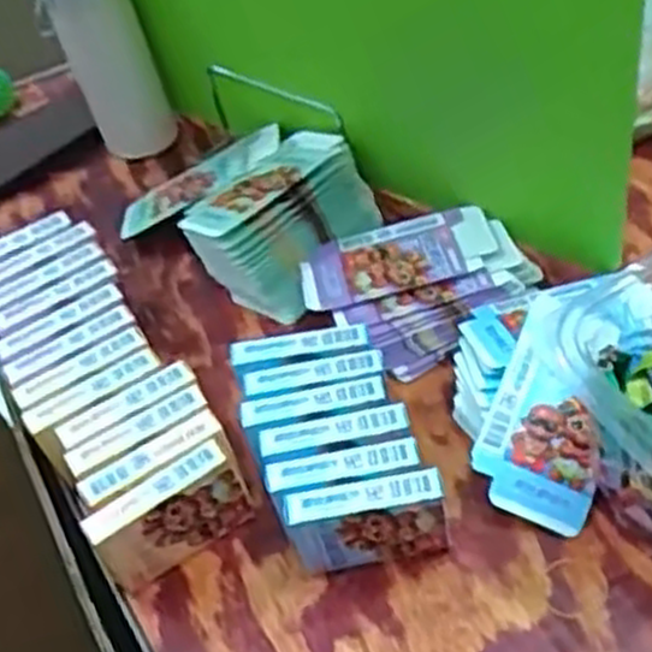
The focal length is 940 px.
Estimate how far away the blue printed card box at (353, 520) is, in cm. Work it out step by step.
Opposite edges: (286, 535), (444, 505)
Physical size ≈ 9.9 cm
Apparent size = √((444 - 286)² + (535 - 505)²) = 161 px
Depth = focal length · physical size / apparent size = 940 · 9.9 / 161 = 57.8 cm
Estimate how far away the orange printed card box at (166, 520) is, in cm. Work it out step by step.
Opposite edges: (100, 561), (240, 472)
Physical size ≈ 10.4 cm
Apparent size = √((240 - 100)² + (561 - 472)²) = 166 px
Depth = focal length · physical size / apparent size = 940 · 10.4 / 166 = 58.9 cm
